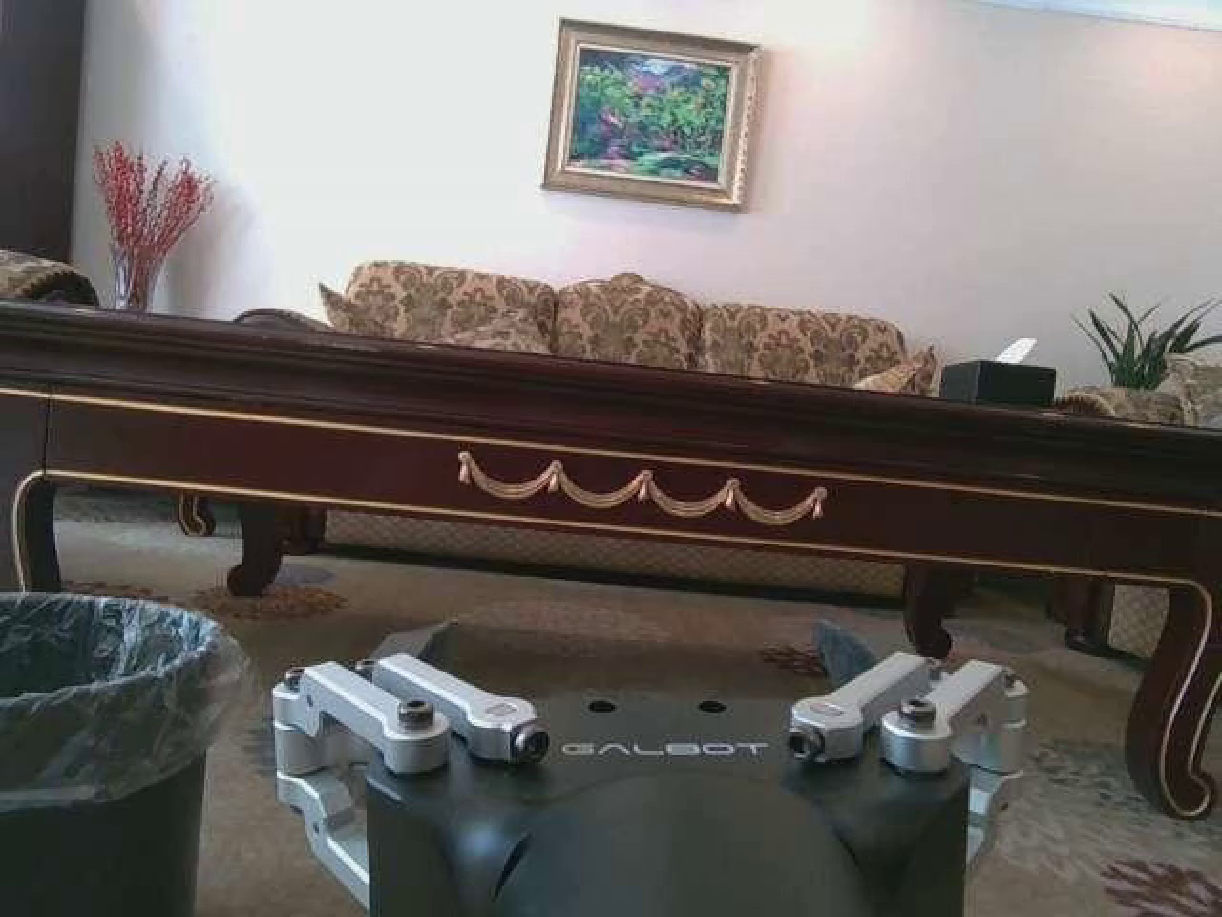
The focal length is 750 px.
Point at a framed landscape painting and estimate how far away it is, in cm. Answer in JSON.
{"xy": [652, 106], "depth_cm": 291.3}
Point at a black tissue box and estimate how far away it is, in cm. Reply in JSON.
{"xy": [982, 381], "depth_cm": 111.0}
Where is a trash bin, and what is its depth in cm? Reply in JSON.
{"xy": [117, 686], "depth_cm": 41.9}
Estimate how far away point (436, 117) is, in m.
2.894
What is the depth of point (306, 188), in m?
2.894
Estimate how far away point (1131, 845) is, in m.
0.881
